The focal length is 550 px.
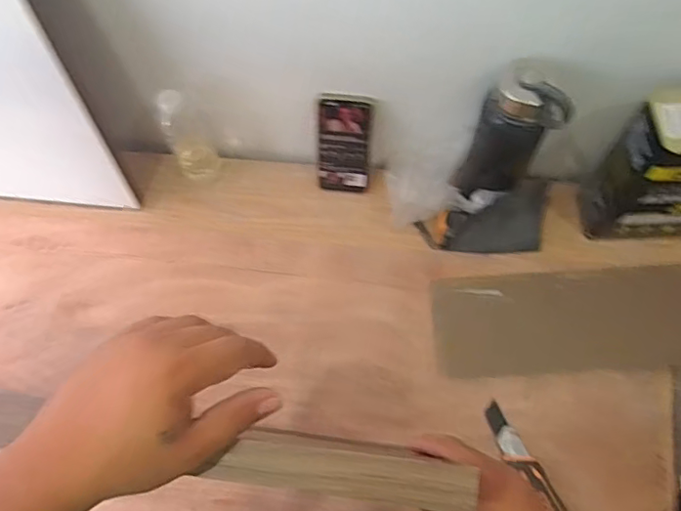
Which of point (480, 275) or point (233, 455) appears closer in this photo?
point (233, 455)

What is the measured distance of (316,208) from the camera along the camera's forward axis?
847 millimetres

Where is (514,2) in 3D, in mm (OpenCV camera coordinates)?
(228, -331, 722)

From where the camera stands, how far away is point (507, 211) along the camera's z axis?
0.780 metres

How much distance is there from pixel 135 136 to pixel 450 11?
49.6cm

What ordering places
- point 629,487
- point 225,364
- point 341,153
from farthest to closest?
point 341,153
point 629,487
point 225,364

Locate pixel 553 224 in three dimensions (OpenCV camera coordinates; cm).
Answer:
(32.5, -4.8, 84.2)

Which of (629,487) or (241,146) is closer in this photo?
(629,487)

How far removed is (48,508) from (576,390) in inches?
24.68

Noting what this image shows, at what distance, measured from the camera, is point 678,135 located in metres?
0.604

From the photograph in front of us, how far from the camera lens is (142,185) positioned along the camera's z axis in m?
0.879

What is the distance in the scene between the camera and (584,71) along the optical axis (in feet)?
2.351

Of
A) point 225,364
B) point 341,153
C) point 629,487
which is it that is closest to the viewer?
point 225,364

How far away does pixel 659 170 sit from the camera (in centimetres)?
63.3

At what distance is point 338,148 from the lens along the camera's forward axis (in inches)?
31.43

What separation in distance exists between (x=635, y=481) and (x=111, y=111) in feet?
2.804

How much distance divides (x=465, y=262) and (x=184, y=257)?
16.57 inches

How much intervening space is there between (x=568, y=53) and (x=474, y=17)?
13.2 centimetres

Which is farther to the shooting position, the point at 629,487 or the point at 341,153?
the point at 341,153

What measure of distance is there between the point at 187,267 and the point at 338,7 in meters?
0.435

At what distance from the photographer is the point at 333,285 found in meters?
0.792

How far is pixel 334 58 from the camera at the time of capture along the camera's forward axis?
31.78 inches

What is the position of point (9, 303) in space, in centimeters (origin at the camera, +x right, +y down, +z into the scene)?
(-48.4, 7.0, 80.5)
